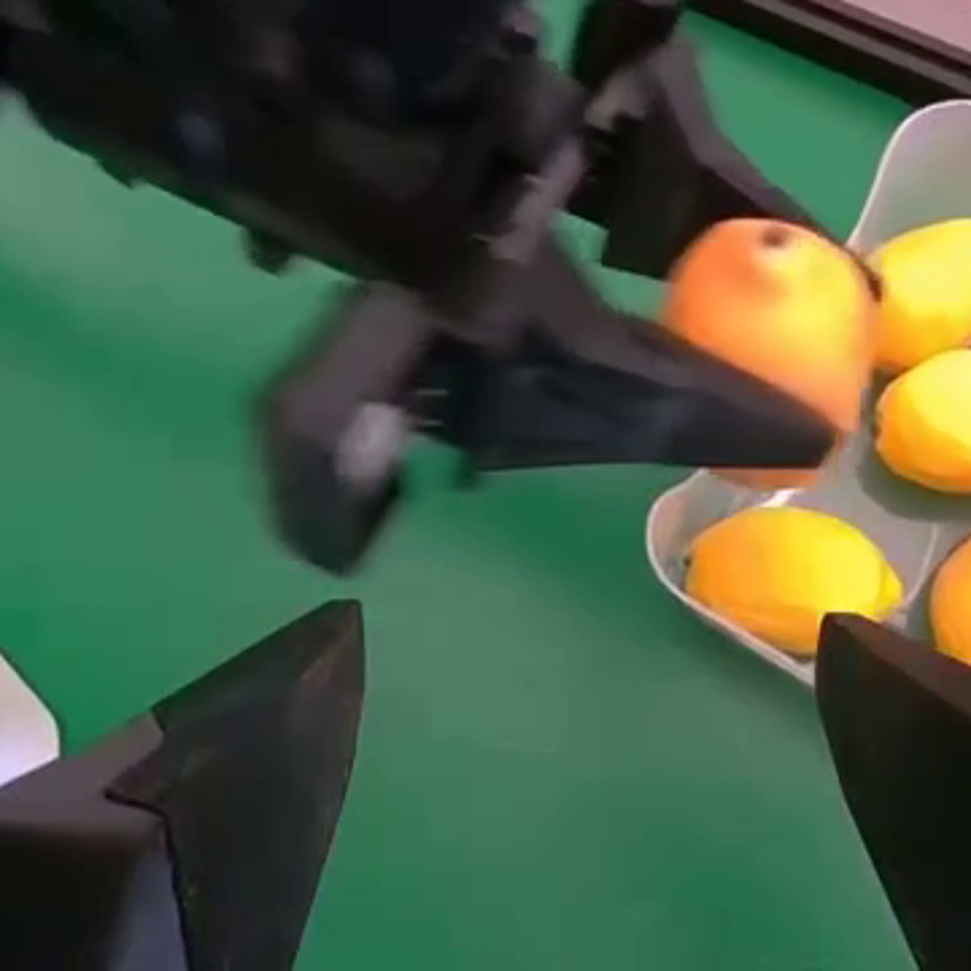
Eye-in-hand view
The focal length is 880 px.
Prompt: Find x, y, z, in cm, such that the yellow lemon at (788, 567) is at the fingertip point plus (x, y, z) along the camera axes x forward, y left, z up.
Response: 17.3, -7.6, -0.7

